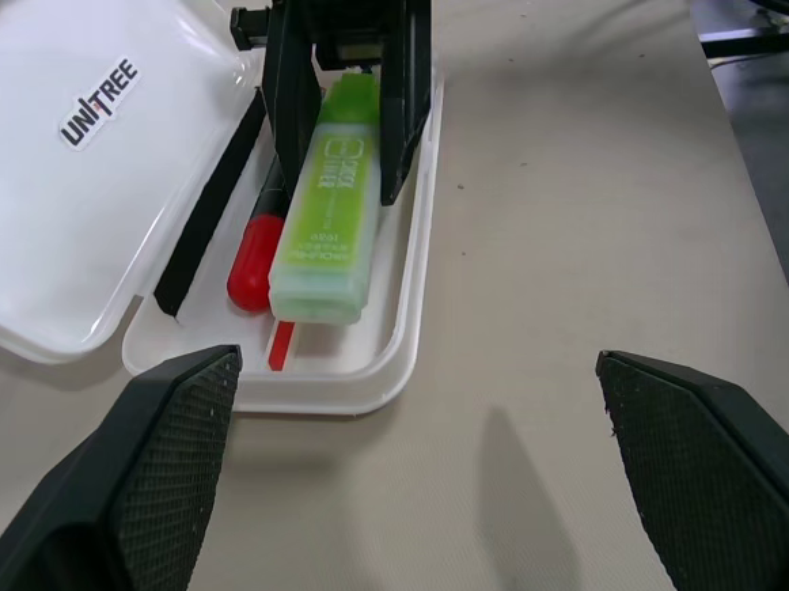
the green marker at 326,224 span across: 0.025 m
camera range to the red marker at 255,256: 0.169 m
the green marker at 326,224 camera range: 0.149 m
